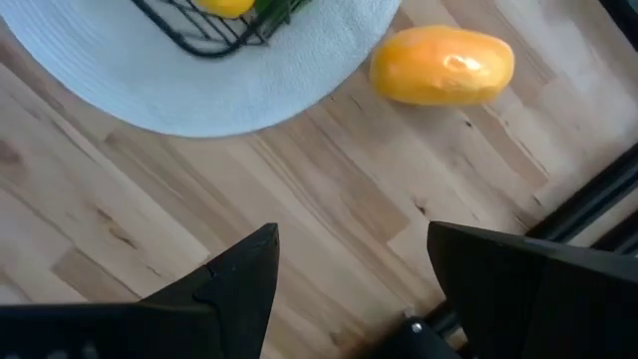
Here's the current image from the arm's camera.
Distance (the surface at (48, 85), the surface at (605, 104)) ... 51 cm
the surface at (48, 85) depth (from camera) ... 29 cm
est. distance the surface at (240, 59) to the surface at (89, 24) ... 13 cm
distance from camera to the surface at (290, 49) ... 28 cm
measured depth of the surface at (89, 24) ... 28 cm
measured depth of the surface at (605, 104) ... 29 cm
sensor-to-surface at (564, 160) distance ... 30 cm
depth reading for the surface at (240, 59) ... 28 cm
